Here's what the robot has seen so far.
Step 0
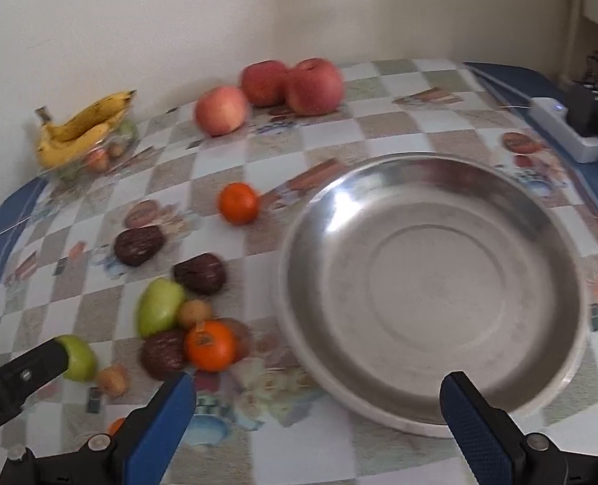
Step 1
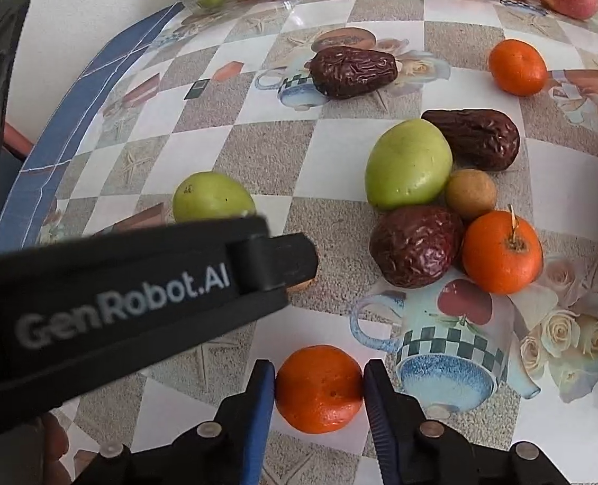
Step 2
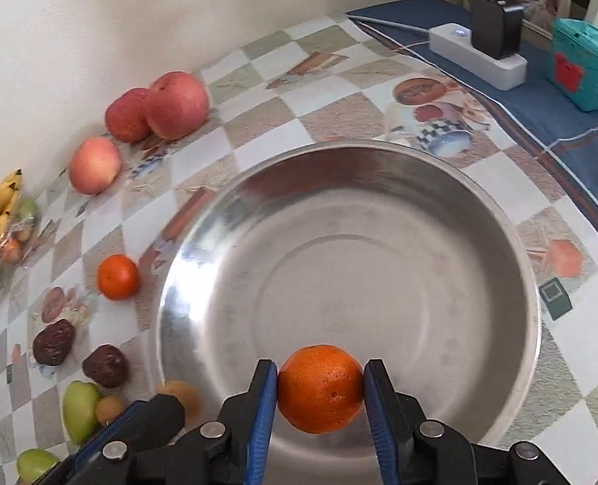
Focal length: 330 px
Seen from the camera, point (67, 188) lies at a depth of 41 centimetres.
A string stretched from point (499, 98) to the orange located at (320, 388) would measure 31 centimetres.
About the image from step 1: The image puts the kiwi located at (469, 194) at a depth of 13 centimetres.
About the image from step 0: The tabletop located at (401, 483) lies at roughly 15 centimetres from the camera.
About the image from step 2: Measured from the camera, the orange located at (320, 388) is 11 centimetres away.
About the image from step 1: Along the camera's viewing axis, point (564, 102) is 15 centimetres out.
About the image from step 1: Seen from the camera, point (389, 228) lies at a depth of 13 centimetres.
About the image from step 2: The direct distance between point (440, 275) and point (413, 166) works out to 7 centimetres.
